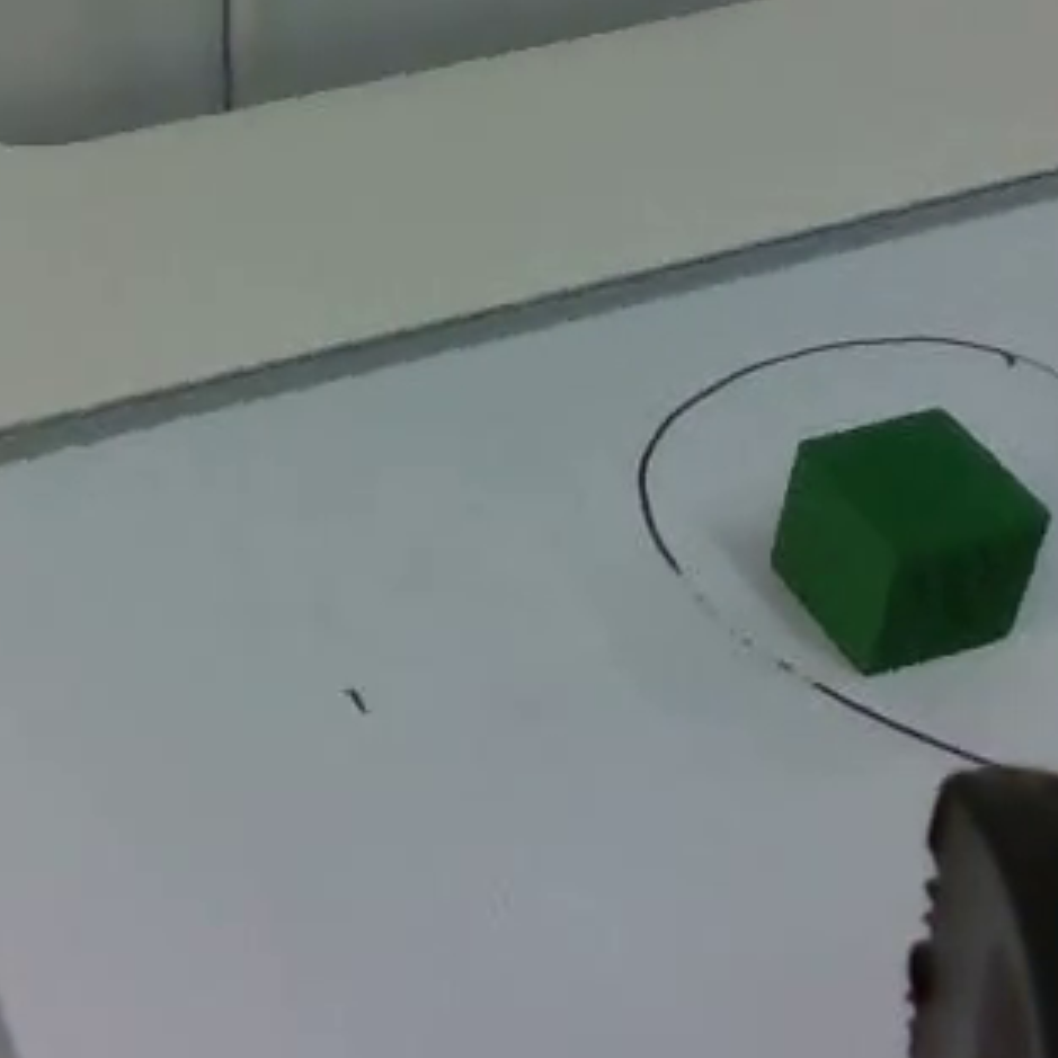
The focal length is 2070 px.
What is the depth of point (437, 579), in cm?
61.4
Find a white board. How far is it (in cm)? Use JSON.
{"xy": [329, 758], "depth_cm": 55.7}
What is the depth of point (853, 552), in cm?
57.5
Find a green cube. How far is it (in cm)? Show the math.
Position in the image: (907, 532)
Opposite edges: (780, 571), (1043, 506)
Apparent size = √((1043 − 780)² + (571 − 506)²) = 271 px
Physical size ≈ 7.5 cm
Distance from the camera = focal length × physical size / apparent size = 2070 × 7.5 / 271 = 57.3 cm
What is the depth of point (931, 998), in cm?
12.0
